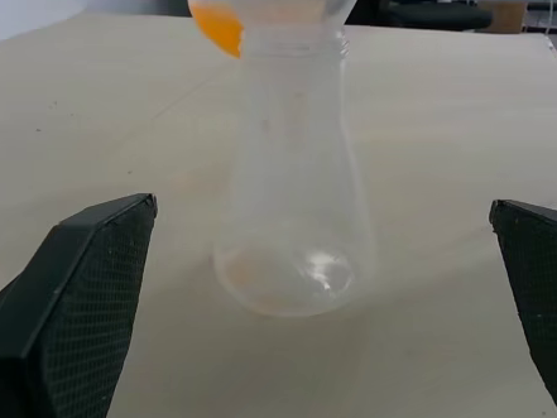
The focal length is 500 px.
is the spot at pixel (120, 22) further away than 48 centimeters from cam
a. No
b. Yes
b
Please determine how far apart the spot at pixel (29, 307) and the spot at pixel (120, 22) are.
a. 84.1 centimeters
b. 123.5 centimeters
a
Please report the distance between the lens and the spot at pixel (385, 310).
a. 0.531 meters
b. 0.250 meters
b
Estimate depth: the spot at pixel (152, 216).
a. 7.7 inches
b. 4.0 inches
b
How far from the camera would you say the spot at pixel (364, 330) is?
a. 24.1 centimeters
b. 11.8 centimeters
a
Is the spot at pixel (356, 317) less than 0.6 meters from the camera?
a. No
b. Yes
b
